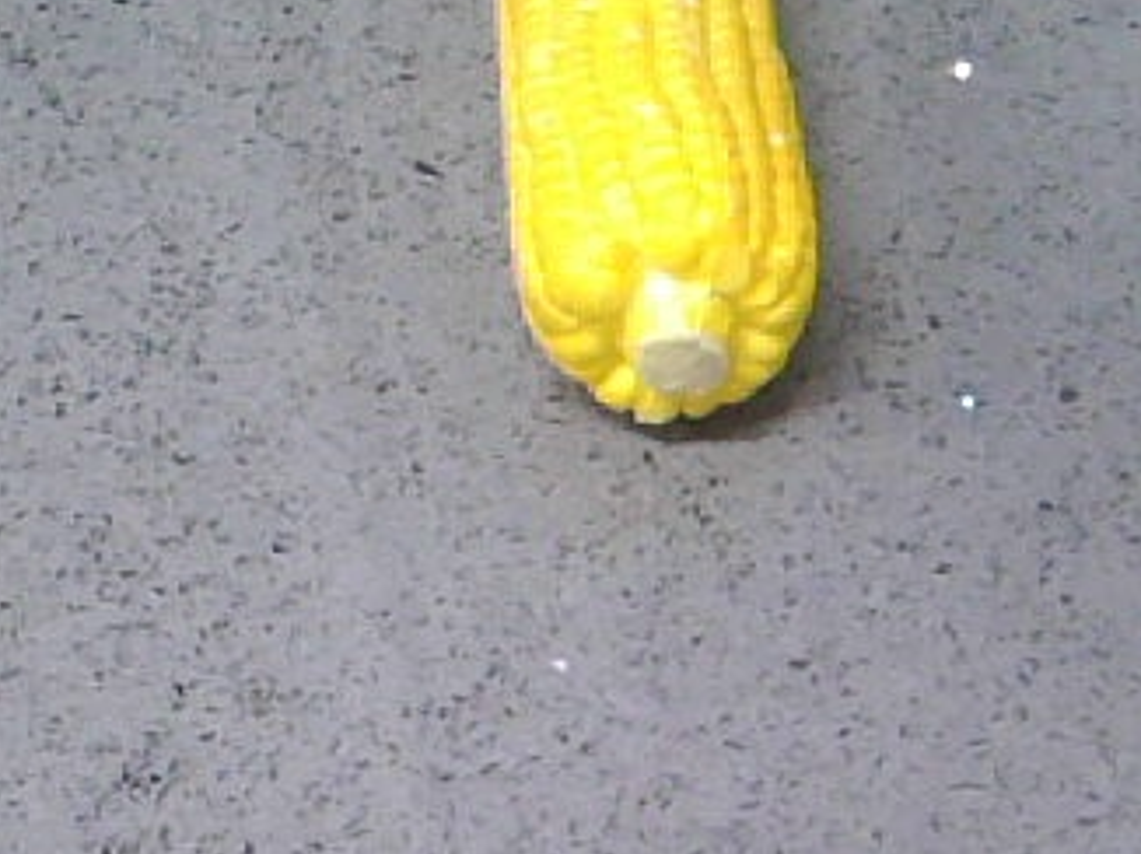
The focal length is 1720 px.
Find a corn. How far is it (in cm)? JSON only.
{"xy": [663, 187], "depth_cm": 26.5}
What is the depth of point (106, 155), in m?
0.331
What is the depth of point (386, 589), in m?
0.282
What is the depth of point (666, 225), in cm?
26.4
